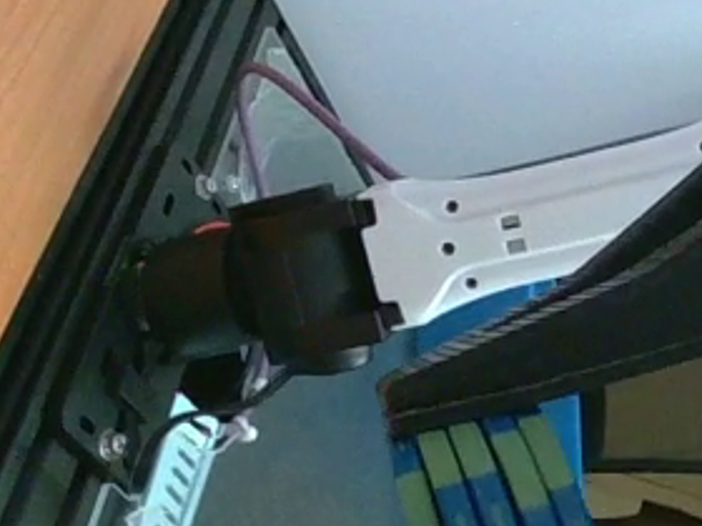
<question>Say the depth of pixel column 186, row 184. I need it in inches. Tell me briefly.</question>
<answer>Around 22.9 inches.</answer>
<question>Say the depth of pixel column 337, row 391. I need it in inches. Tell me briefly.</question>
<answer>Around 28.7 inches.</answer>
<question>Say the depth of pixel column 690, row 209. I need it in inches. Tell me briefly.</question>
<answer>Around 5.6 inches.</answer>
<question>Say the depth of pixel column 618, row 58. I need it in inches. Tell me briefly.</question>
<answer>Around 30.0 inches.</answer>
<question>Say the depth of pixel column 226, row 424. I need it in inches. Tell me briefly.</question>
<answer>Around 22.7 inches.</answer>
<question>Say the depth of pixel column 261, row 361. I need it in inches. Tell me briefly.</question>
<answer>Around 23.1 inches.</answer>
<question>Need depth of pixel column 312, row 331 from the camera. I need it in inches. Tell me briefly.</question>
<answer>17.8 inches from the camera.</answer>
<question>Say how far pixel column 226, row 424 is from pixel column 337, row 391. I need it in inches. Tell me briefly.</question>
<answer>Approximately 6.4 inches.</answer>
